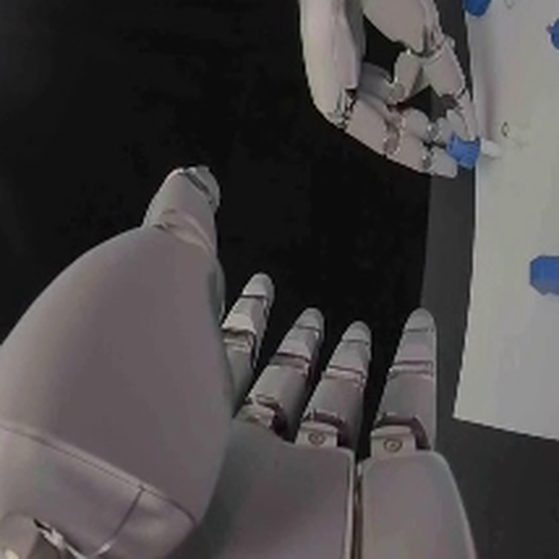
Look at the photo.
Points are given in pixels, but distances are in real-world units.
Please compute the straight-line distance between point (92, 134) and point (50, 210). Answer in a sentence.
The estimated distance from point (50, 210) to point (92, 134) is 17.5 centimetres.
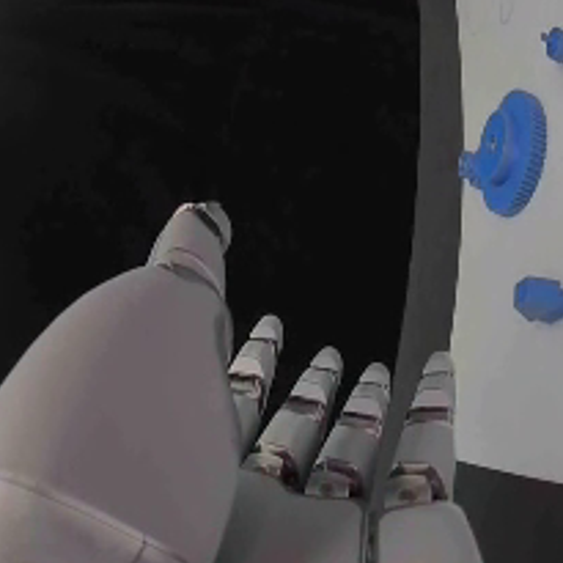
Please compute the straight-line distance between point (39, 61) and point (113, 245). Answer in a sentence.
The estimated distance from point (113, 245) to point (39, 61) is 53.1 centimetres.
